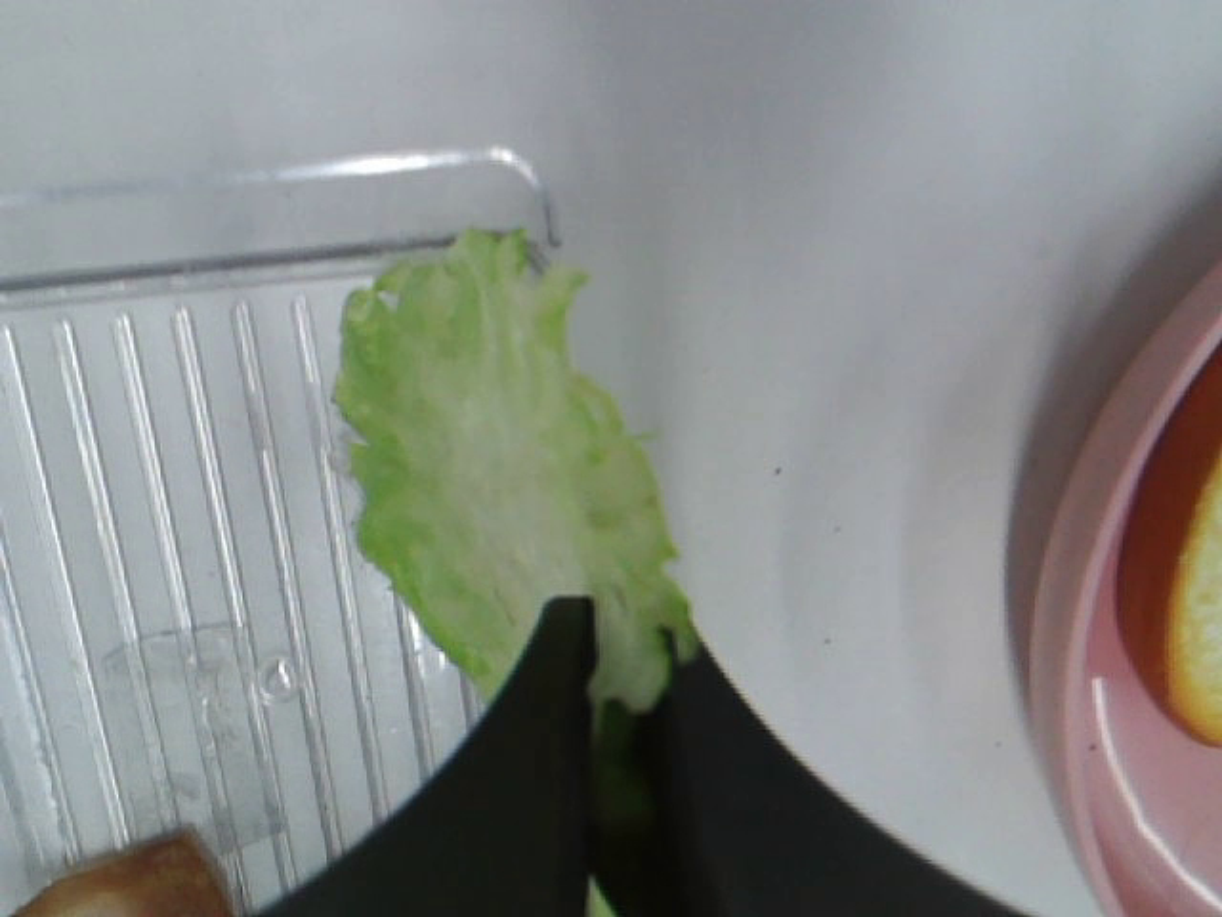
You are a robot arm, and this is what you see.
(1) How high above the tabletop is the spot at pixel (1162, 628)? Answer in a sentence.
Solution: It's 2.1 centimetres up.
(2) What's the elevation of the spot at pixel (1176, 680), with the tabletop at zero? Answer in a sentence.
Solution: Its height is 2.3 centimetres.
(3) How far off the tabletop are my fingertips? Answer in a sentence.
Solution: I'd estimate 7.4 centimetres.
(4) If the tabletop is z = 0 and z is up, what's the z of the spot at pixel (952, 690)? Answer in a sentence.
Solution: It's 0.0 centimetres up.
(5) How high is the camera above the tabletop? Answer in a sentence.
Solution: The camera is at 18.5 centimetres.
